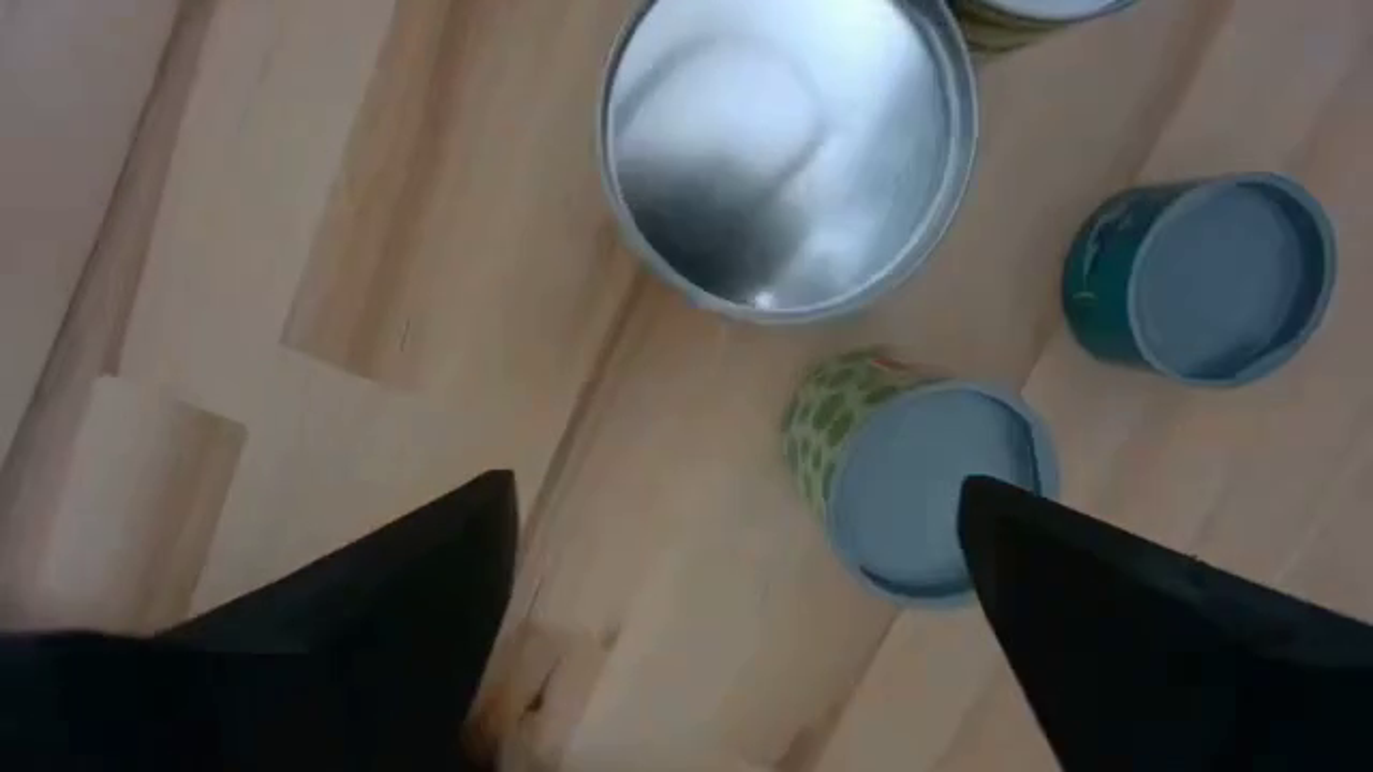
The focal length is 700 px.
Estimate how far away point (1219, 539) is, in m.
0.262
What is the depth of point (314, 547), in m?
0.230
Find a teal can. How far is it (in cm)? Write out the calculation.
Location: (1198, 271)
Edge pixels: (1199, 181), (1199, 384)
Apparent size = 384 − 181 = 203 px
Real size ≈ 6.1 cm
Distance from the camera = focal length × real size / apparent size = 700 × 6.1 / 203 = 21.0 cm
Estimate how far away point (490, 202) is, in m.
0.211
